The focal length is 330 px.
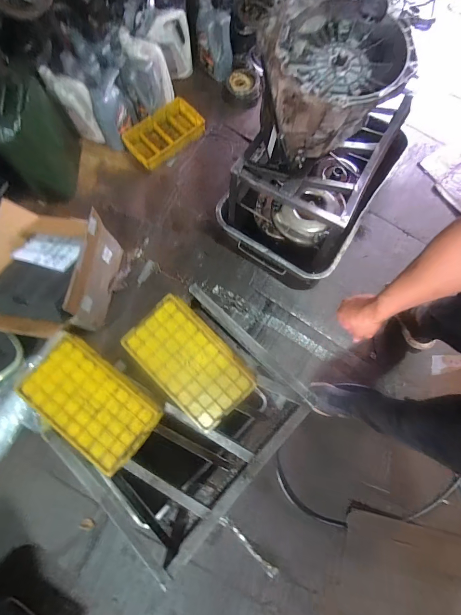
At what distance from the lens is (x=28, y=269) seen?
3.488 feet

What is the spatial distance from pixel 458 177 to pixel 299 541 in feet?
5.196

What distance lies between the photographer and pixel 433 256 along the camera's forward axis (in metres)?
0.467

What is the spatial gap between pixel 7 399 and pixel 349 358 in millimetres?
1199

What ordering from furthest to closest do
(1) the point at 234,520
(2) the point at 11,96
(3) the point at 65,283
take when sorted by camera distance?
(2) the point at 11,96
(1) the point at 234,520
(3) the point at 65,283

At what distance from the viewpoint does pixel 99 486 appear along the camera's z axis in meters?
0.889

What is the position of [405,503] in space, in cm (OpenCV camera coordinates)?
(59.5, 66.4, 116.7)

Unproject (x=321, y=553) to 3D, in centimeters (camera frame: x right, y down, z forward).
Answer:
(29.9, 81.1, 113.1)

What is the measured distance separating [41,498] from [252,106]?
1815mm

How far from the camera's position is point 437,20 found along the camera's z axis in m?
1.535

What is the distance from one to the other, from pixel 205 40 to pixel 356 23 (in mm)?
784

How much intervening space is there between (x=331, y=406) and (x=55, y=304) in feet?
3.208

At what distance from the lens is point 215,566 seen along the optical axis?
1097 millimetres

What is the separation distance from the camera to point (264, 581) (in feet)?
3.643

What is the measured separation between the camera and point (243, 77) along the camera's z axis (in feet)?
4.755

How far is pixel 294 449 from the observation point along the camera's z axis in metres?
1.195

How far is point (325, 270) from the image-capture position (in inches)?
48.41

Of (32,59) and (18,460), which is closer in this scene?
(18,460)

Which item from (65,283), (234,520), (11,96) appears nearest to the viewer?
(65,283)

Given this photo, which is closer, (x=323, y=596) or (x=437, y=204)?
(x=323, y=596)

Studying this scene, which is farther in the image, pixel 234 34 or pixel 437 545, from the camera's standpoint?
pixel 234 34

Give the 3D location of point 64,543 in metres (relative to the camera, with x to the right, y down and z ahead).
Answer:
(-0.570, 0.804, 1.136)

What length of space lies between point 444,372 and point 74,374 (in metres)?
1.222
